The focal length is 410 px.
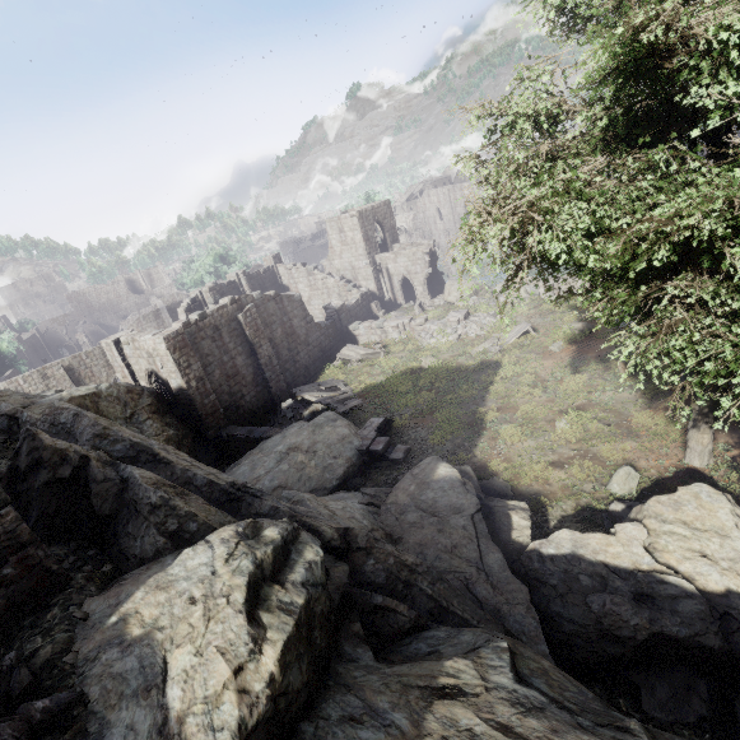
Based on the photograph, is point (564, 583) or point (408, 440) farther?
point (408, 440)

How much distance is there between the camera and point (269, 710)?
408cm

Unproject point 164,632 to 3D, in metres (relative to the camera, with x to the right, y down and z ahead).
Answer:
(-2.44, 3.11, 4.87)

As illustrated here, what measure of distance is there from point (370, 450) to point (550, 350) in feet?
36.1

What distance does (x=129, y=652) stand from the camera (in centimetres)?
475

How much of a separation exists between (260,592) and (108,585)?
263cm

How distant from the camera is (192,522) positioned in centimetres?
690

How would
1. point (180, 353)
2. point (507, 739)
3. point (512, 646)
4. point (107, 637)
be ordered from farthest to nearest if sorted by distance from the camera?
point (180, 353), point (512, 646), point (107, 637), point (507, 739)

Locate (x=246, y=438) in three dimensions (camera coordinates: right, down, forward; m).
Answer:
(-6.47, 3.58, 21.32)

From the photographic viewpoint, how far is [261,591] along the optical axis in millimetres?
5288

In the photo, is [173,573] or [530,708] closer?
[530,708]

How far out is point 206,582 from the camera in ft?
17.6

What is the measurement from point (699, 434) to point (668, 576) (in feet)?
18.1

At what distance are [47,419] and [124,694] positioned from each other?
10824 millimetres

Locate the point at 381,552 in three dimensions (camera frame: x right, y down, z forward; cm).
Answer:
(21, 344, 781)

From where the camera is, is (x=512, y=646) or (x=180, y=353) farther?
(x=180, y=353)

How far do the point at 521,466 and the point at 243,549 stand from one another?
36.0ft

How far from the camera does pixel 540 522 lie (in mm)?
11927

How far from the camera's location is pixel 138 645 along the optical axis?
481cm

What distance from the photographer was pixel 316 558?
19.6ft

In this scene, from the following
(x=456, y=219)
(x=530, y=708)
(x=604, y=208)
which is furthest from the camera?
(x=456, y=219)

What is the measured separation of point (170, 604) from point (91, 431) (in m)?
7.63

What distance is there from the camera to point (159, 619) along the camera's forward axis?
505 centimetres
